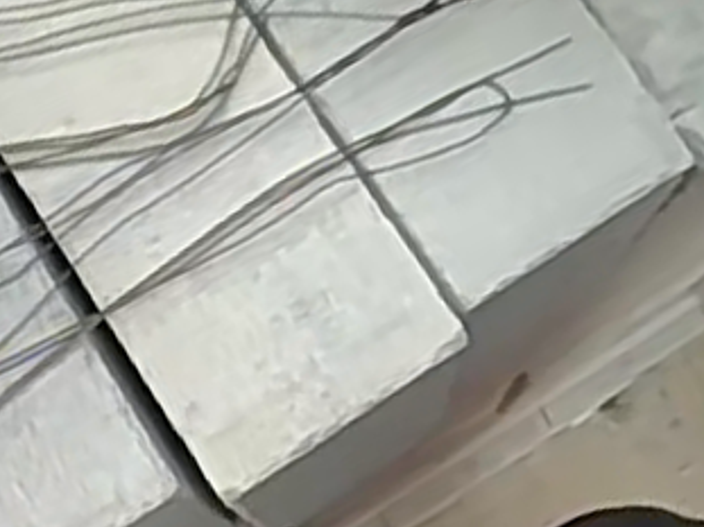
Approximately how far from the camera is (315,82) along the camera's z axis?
0.388 metres

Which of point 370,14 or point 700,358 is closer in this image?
point 370,14

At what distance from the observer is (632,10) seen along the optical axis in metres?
0.398

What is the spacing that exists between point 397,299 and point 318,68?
0.064 metres

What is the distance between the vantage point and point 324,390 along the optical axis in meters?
0.374

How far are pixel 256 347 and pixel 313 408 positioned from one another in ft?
0.069

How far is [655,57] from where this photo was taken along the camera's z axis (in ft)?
1.295

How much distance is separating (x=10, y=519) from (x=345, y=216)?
11.3 centimetres

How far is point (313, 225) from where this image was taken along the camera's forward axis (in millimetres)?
383

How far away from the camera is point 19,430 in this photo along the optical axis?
370 millimetres

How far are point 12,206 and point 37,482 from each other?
0.072 meters

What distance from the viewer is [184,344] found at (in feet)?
1.232

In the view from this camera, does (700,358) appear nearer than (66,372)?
No

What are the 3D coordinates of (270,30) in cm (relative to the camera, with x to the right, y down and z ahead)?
(-2.1, -6.1, 39.4)

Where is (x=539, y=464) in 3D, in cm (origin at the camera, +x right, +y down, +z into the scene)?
(17.2, 18.5, 138.7)

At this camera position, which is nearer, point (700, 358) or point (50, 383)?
point (50, 383)

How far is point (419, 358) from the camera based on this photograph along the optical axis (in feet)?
1.234

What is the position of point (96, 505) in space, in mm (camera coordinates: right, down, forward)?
(-63, 60, 366)

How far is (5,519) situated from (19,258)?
0.216ft

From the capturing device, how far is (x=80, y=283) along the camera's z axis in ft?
1.251

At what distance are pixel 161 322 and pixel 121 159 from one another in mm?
45
